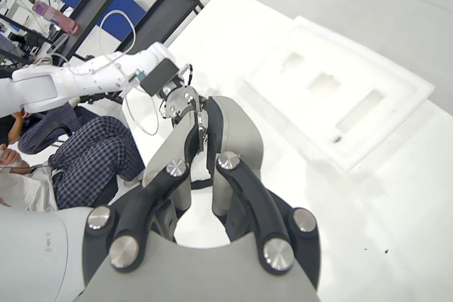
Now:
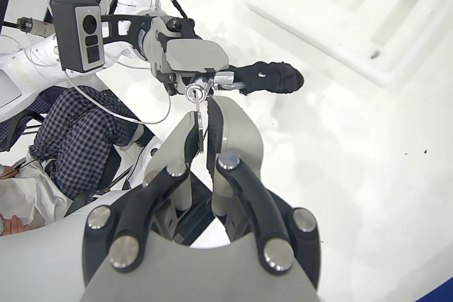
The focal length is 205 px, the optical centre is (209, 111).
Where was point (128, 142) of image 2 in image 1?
[132, 178]
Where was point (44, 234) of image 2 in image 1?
[19, 215]
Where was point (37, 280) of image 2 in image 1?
out of view
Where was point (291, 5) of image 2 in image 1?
[274, 86]
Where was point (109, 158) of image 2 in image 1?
[107, 185]
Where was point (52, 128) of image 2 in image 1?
[74, 144]
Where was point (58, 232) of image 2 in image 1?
[30, 219]
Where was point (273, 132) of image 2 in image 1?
hidden
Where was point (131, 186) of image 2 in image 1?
hidden
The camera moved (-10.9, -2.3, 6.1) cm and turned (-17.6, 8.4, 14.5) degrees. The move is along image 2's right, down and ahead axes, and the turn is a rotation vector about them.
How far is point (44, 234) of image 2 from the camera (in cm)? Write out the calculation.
In image 1: (19, 215)
Lens distortion: too large to triangulate
Depth ≈ 33.7 cm
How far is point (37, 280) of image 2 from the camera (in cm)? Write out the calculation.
In image 1: out of view, so can't triangulate
Depth ≈ 26.9 cm
